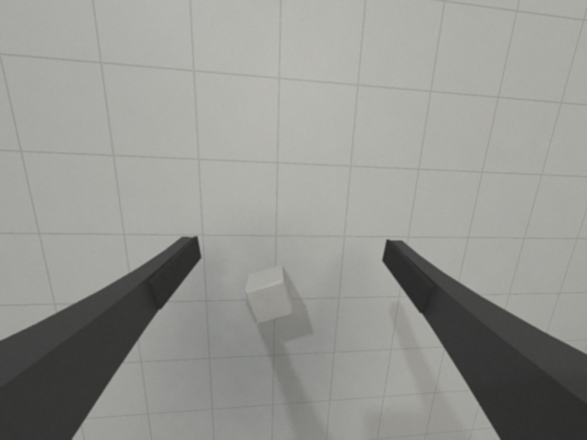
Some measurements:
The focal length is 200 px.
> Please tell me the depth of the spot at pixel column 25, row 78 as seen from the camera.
about 0.113 m
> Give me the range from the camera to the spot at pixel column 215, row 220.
about 0.139 m
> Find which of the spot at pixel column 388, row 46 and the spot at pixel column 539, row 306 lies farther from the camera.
the spot at pixel column 539, row 306
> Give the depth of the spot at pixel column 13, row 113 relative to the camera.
about 0.116 m
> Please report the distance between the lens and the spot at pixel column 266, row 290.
about 0.125 m
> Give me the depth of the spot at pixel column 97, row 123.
about 0.121 m
